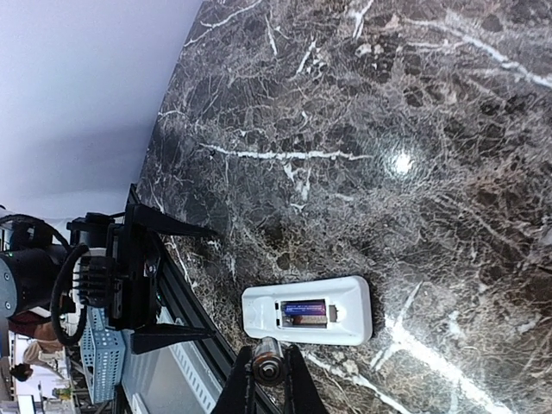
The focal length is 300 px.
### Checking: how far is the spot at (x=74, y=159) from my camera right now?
57.4cm

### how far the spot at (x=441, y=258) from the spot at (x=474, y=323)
4.6cm

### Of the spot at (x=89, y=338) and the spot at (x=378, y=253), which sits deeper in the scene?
the spot at (x=89, y=338)

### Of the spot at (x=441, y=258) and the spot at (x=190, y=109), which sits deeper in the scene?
the spot at (x=190, y=109)

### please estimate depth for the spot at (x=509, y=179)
13.2cm

